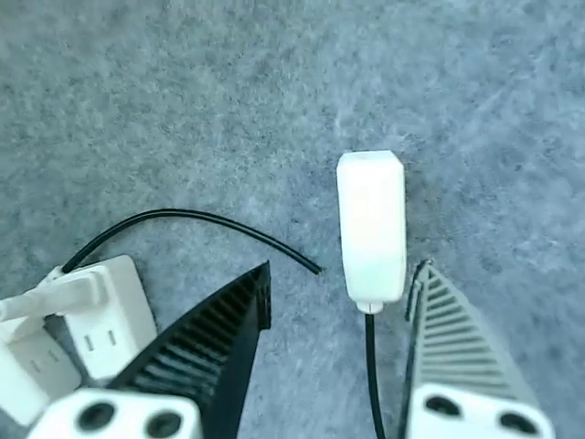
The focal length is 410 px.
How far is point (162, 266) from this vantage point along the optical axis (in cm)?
18.6

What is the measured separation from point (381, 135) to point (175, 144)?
0.279 feet

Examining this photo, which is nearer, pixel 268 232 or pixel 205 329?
pixel 205 329

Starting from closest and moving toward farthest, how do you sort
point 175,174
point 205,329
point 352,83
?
point 205,329 < point 352,83 < point 175,174

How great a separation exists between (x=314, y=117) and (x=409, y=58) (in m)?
0.04

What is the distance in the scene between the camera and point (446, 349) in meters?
0.09

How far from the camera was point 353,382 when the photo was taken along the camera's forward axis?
0.17 metres

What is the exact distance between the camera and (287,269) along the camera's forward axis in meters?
0.17

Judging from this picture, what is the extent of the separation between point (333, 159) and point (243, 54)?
0.178 feet

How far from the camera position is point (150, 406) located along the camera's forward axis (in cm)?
7.4

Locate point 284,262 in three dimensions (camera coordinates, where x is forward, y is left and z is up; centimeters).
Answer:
(17.2, 0.3, -1.8)

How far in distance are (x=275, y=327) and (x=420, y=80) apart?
0.11 meters

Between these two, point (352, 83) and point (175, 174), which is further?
point (175, 174)

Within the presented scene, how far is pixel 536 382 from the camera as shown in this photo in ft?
0.52

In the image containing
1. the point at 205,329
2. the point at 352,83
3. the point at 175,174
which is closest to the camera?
the point at 205,329

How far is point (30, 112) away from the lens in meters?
0.19

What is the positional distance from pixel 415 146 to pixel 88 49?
0.14 m

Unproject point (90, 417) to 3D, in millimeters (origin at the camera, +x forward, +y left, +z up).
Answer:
(74, 36, -35)

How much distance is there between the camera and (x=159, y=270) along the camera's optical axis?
186 millimetres

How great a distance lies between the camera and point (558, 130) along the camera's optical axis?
0.14 meters

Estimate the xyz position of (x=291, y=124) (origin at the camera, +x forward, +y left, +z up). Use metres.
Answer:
(0.162, 0.000, 0.037)

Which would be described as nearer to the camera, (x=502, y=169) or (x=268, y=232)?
(x=502, y=169)

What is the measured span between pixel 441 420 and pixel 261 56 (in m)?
0.14
